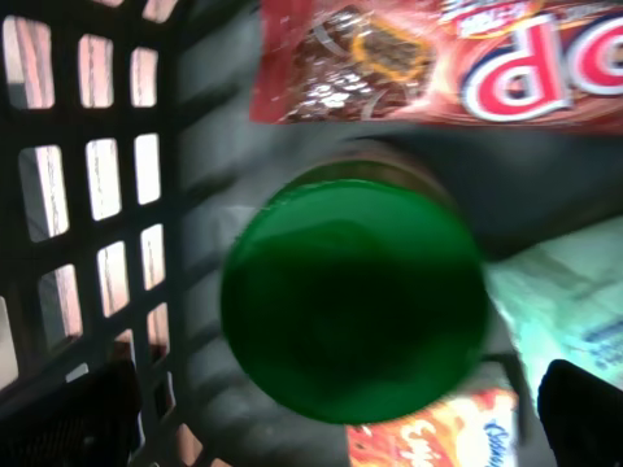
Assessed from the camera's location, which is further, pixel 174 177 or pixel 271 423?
pixel 271 423

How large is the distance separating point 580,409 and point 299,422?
16.0 cm

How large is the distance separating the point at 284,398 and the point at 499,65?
0.12 meters

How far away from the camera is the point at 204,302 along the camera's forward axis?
0.20 meters

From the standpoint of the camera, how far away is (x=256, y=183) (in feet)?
0.60

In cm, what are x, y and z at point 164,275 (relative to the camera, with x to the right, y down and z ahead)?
(-6.2, 1.8, 18.1)

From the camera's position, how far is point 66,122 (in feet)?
0.40

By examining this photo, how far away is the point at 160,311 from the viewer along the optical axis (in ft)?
0.60

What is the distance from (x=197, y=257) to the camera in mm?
193

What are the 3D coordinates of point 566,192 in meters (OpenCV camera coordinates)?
(0.101, -0.016, 0.161)

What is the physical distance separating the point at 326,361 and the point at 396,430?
9.5cm

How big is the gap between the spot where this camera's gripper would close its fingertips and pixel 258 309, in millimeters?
24

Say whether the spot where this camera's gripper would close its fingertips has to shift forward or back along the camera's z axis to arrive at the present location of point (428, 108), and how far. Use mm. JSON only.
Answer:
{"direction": "forward", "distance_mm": 50}

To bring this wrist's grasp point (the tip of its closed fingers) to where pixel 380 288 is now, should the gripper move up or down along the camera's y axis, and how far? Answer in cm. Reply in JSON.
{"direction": "up", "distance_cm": 2.1}

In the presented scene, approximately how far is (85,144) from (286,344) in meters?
0.09

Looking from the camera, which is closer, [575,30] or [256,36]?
[575,30]

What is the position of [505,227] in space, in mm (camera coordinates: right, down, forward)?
(80, -2, 170)

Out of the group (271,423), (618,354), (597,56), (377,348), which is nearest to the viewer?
(377,348)

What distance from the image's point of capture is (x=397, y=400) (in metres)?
0.10

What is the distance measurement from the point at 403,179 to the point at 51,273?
102 millimetres

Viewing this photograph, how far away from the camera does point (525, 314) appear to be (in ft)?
0.53

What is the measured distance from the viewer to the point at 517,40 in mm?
135

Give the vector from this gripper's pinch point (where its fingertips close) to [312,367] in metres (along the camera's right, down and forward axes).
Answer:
(-0.004, -0.001, 0.007)

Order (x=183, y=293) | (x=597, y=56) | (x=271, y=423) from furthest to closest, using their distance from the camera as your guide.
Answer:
(x=271, y=423)
(x=183, y=293)
(x=597, y=56)

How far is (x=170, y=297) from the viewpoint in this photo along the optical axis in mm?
187

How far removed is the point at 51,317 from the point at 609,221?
7.75 inches

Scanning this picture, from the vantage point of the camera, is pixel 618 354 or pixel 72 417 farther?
pixel 618 354
